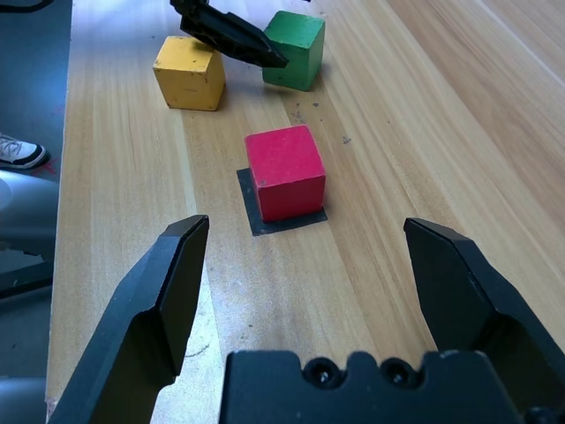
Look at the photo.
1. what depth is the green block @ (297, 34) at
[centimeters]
25.6
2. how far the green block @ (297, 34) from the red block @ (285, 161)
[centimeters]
11.8
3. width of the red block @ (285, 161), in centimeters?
3.9
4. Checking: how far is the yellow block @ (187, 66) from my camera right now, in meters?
0.244
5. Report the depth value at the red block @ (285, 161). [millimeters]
198
